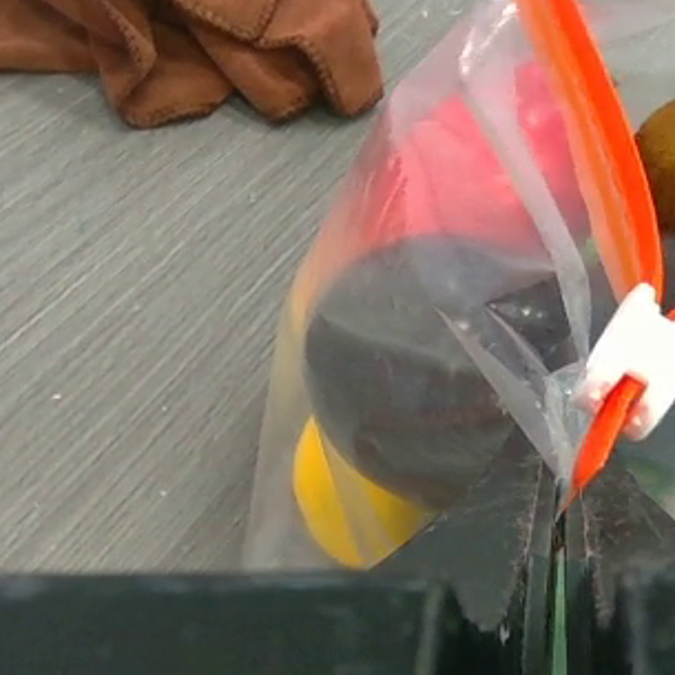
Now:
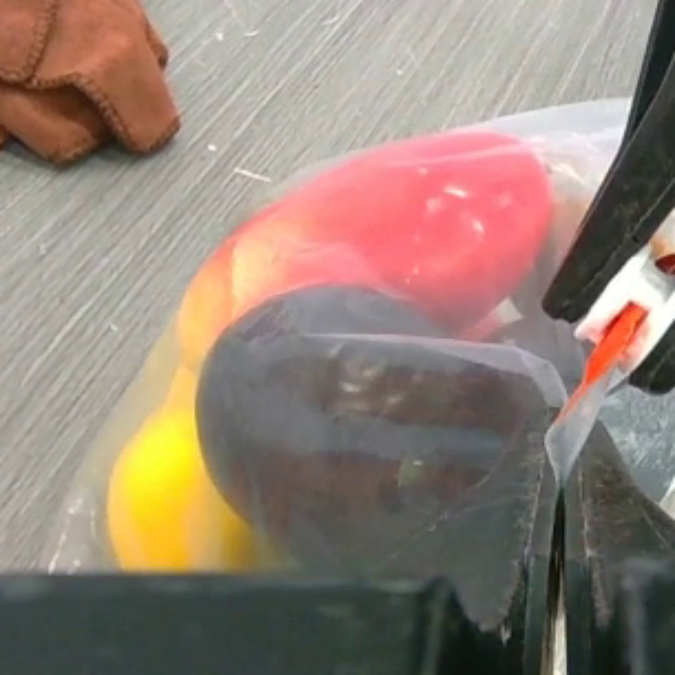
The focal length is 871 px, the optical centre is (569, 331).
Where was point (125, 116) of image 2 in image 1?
[337, 79]
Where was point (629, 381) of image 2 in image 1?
moved
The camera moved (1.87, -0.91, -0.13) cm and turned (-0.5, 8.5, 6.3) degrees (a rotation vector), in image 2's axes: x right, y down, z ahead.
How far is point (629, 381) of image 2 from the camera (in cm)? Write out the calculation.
Same point in image 1: it moved, so can't triangulate
Depth: about 11.8 cm
